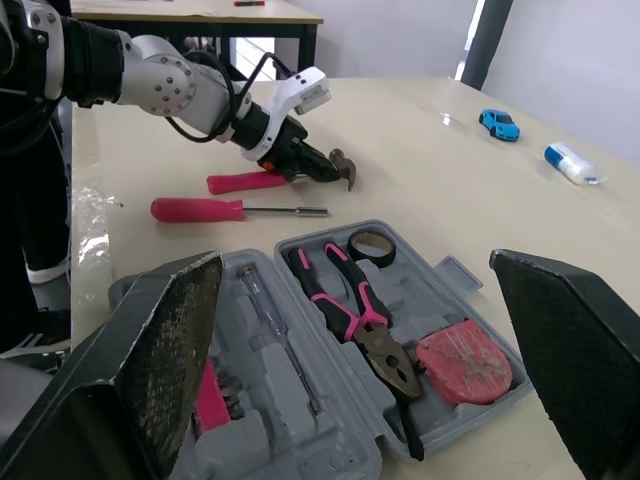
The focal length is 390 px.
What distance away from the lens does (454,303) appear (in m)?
0.313

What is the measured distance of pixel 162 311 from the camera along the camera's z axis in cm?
6.5

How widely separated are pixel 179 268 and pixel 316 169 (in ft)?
1.261

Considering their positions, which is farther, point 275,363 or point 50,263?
point 50,263

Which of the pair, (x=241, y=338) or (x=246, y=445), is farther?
(x=241, y=338)

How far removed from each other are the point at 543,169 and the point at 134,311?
63.7cm

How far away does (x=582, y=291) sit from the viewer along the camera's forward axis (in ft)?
0.228

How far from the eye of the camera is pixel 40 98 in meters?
0.292

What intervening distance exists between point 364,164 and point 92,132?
36.5 cm

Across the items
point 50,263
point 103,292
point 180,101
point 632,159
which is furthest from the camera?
point 50,263

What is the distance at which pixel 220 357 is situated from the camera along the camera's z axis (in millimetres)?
252

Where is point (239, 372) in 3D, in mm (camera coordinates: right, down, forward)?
(-50, 84, 247)

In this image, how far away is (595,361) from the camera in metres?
0.065

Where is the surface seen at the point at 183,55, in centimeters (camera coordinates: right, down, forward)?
(-12.7, -17.3, 36.2)

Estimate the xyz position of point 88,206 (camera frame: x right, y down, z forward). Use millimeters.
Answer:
(-232, -34, 390)

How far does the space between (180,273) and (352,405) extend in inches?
7.58

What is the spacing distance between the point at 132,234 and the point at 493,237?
36.0 cm

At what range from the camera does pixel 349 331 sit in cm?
27.7

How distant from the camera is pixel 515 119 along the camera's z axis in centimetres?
75.0

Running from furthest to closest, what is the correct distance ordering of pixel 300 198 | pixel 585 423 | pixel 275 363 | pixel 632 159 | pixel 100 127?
pixel 632 159 > pixel 100 127 > pixel 300 198 > pixel 275 363 > pixel 585 423

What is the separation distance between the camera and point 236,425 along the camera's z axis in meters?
0.214

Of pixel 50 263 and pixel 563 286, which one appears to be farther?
pixel 50 263

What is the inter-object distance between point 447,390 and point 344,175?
292mm
